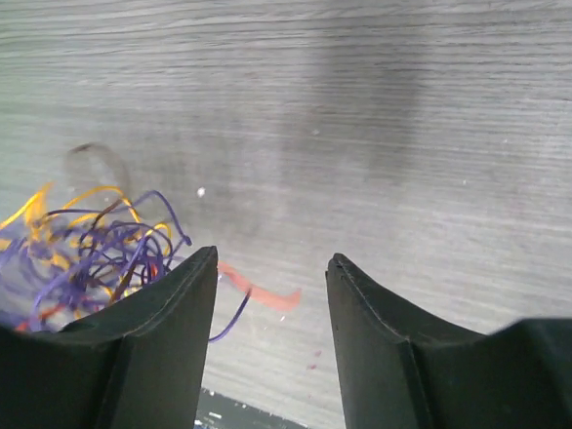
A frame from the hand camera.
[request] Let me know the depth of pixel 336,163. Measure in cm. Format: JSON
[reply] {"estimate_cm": 18.6}
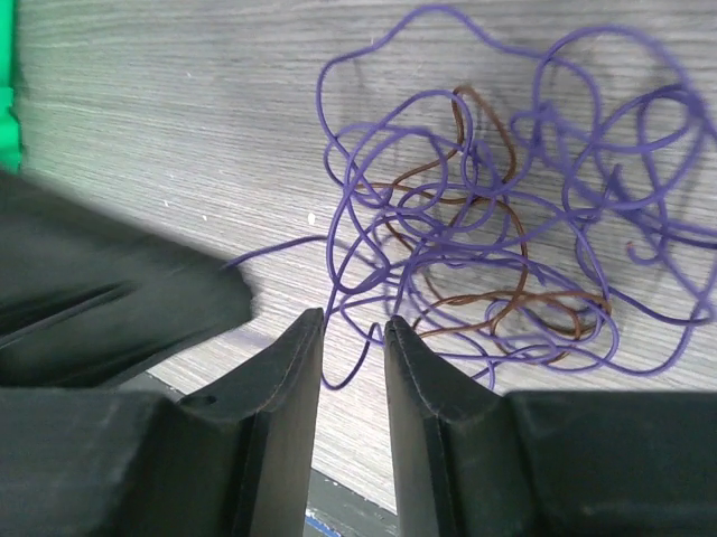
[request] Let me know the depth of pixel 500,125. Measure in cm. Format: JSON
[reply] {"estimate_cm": 15.2}
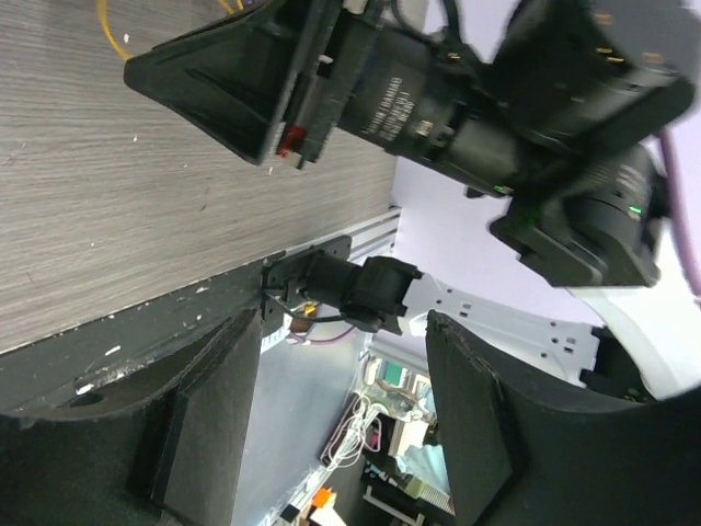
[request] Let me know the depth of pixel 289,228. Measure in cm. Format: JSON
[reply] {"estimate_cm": 50.2}
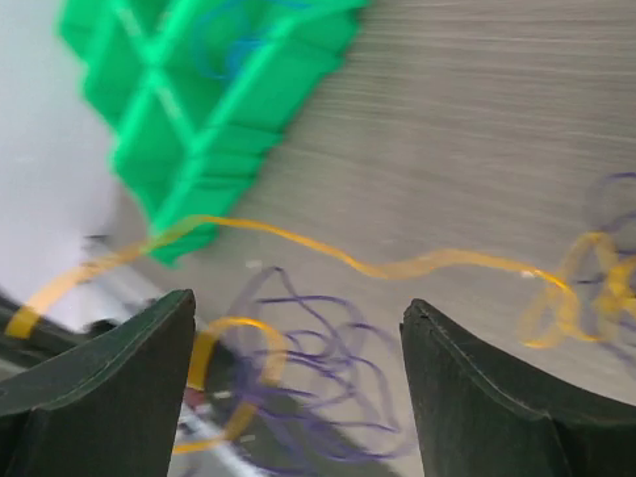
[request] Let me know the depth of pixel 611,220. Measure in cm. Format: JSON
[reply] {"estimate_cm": 29.9}
